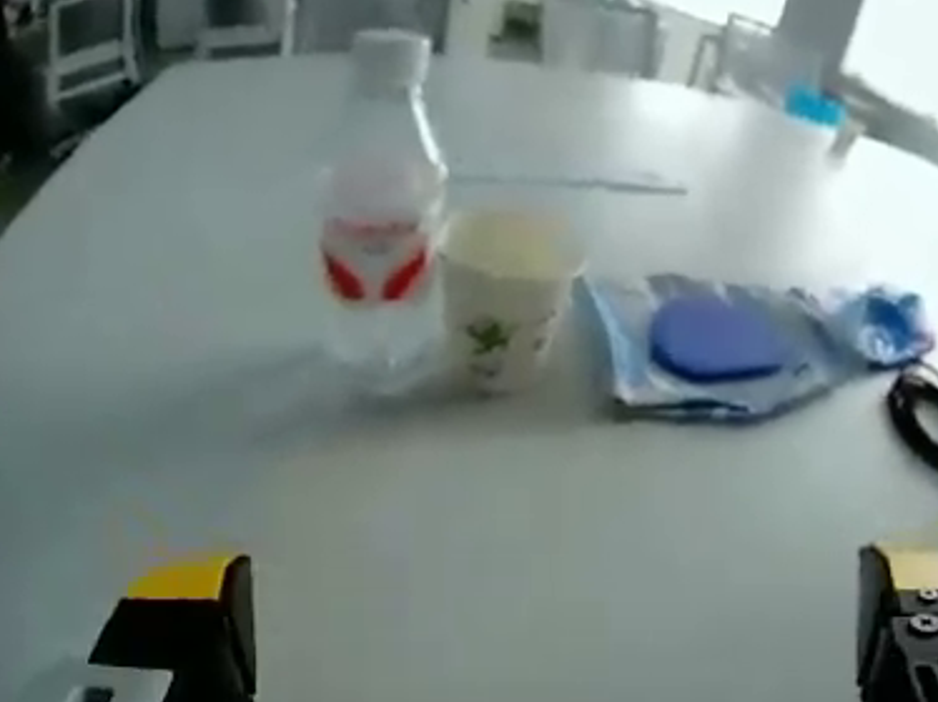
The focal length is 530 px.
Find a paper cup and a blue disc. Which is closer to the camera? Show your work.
Paper cup: at (505, 297), depth ≈ 24.0 cm
Blue disc: at (721, 342), depth ≈ 34.8 cm
Compare the depths: 24.0 < 34.8
Closer: paper cup
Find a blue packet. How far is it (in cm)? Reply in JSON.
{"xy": [886, 319], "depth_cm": 42.6}
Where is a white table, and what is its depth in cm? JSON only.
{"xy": [515, 542], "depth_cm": 22.2}
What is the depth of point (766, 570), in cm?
22.9
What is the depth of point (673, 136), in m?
0.77
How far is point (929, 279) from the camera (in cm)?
58.4
